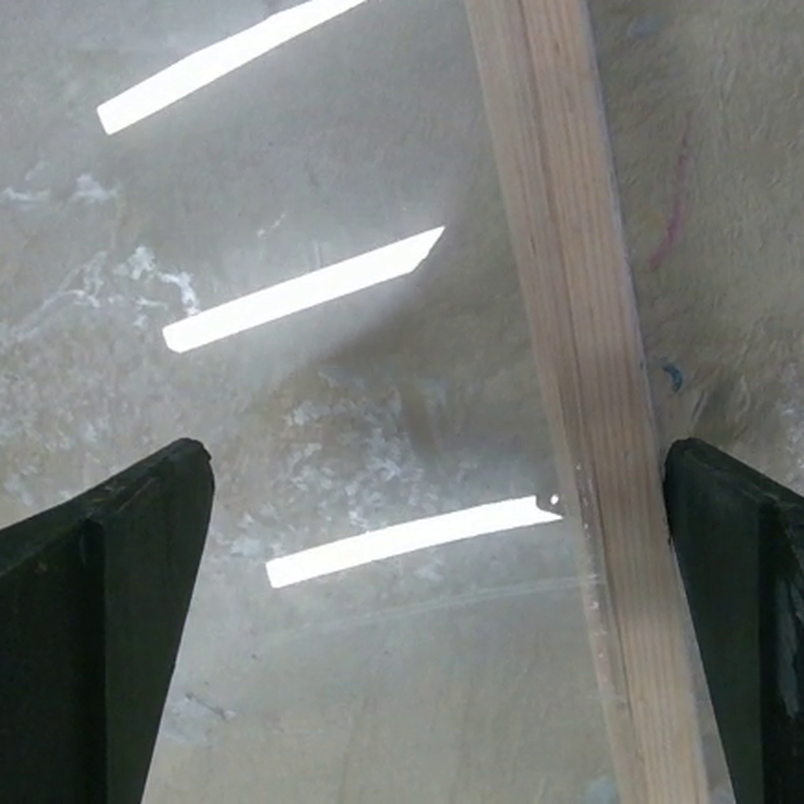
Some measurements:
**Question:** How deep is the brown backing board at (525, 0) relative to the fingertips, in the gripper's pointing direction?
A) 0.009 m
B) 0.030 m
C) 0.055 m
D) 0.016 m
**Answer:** C)

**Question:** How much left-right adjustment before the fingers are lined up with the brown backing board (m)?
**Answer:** 0.016 m right

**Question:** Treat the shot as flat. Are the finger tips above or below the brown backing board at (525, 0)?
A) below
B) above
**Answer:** A)

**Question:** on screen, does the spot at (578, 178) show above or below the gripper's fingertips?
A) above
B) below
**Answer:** A)

